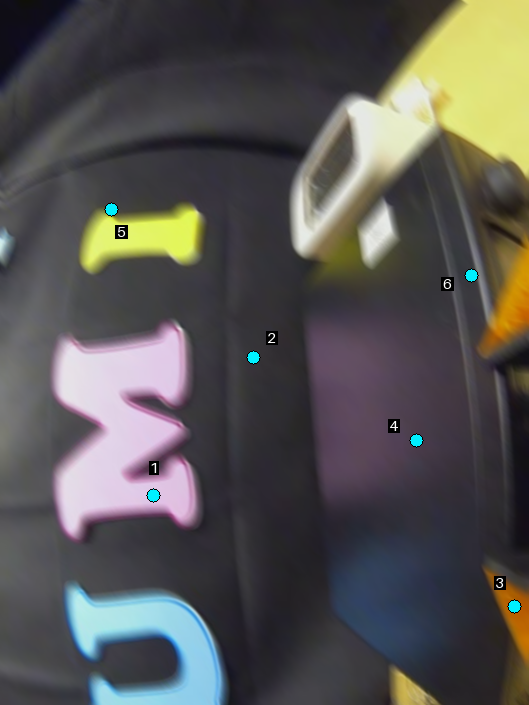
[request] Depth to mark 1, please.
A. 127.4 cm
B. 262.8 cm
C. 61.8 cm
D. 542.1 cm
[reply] C.
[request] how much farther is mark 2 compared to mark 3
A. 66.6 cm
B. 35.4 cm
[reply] A.
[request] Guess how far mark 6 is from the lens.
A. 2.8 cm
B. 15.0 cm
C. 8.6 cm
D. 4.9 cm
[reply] B.
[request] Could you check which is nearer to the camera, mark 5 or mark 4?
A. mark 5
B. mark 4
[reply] B.
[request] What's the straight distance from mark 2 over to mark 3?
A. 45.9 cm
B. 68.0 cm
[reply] B.
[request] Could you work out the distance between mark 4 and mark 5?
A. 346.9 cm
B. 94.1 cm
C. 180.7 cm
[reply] B.
